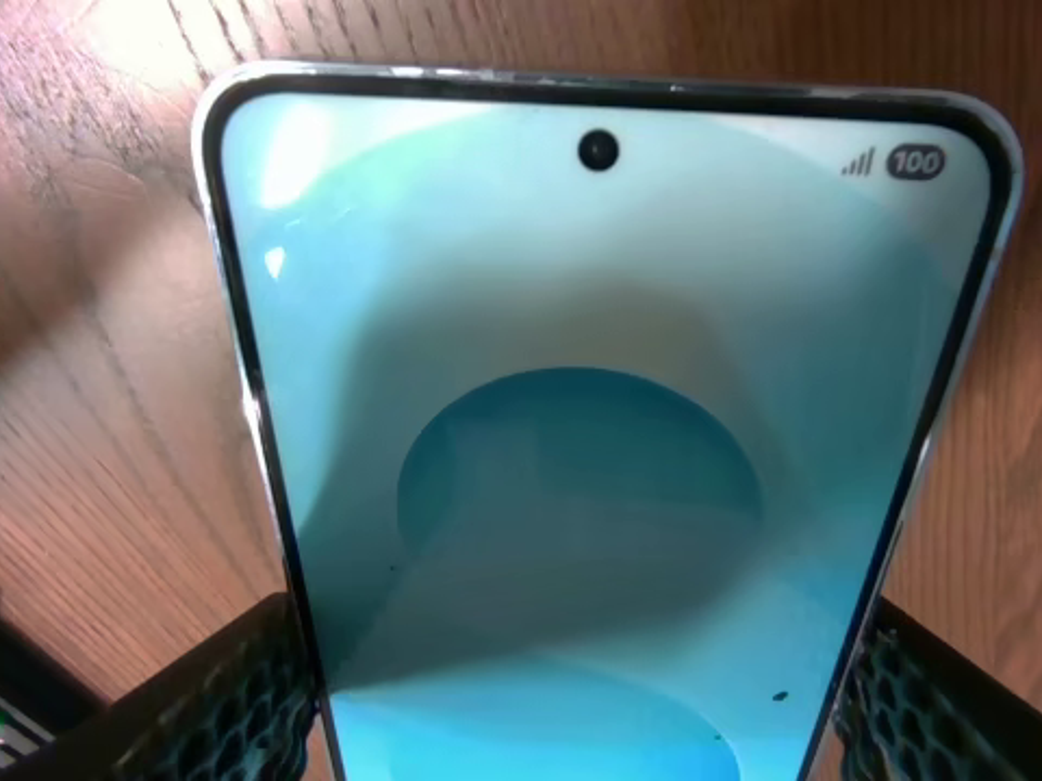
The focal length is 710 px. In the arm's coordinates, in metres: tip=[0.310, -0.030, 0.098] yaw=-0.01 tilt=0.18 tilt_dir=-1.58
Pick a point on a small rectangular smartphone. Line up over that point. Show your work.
Small rectangular smartphone: at (606, 293)
Spot straight below the gripper: (558, 640)
Error right in the image ≈ 0.004 m
Error up in the image ≈ 0.051 m
Image right, in the arm's axes = (cos(yaw), sin(yaw)) = (cos(-0.01), sin(-0.01)) = (1.000, -0.010)
Image up, in the arm's axes = (-sin(yaw), cos(yaw)) = (0.010, 1.000)
Move = error right × image right + error up × image up = 0.004 × (1.000, -0.010) + 0.051 × (0.010, 1.000) = (0.005, 0.051) m
Target = tip + move = (0.310, -0.030) + (0.005, 0.051) = (0.315, 0.021) m
Length of the move = √(0.005² + 0.051²) = 0.051 m
Already lined up (within 0.02 m)? 0.051 ≥ 0.02, so no
